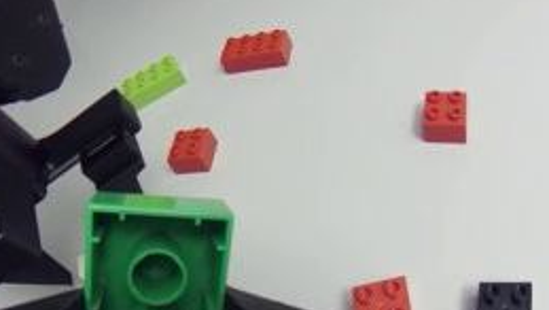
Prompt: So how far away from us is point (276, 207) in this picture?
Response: around 0.343 metres

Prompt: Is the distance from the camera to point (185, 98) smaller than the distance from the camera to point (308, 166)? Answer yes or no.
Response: no

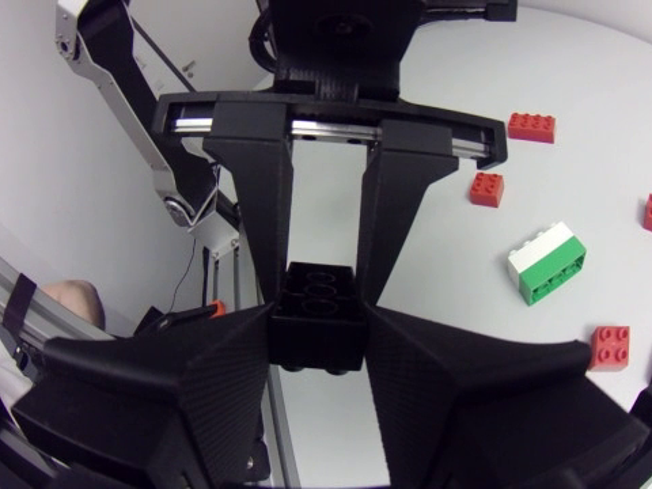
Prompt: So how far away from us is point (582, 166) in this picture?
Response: around 0.250 metres

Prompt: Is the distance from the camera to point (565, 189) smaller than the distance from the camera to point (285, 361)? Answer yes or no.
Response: no

